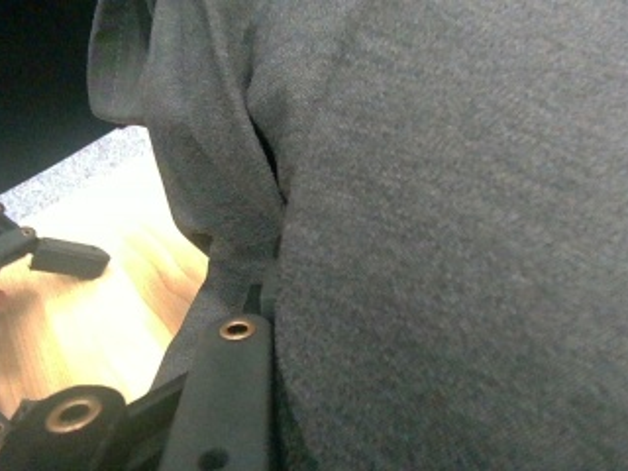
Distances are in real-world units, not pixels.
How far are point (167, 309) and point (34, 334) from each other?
0.082 metres

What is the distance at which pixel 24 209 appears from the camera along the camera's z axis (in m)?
1.221

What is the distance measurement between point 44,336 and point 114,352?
5.0 centimetres

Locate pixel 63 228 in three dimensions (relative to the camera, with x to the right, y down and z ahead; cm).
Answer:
(-18.2, -0.5, 31.7)

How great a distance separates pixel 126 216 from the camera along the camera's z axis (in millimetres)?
317

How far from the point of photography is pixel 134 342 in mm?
256

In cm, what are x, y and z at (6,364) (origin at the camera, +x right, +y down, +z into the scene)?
(-18.0, 7.6, 25.7)

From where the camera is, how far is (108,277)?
0.287 m

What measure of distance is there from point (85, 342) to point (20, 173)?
96.6 centimetres

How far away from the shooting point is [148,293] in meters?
0.276

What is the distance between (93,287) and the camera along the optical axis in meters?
0.283

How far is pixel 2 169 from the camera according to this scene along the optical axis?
0.990 m

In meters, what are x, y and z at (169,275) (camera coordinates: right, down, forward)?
(-0.094, 0.026, 0.282)

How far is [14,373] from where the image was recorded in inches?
9.93

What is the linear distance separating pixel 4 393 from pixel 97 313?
61 mm

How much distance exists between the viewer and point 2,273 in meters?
0.298
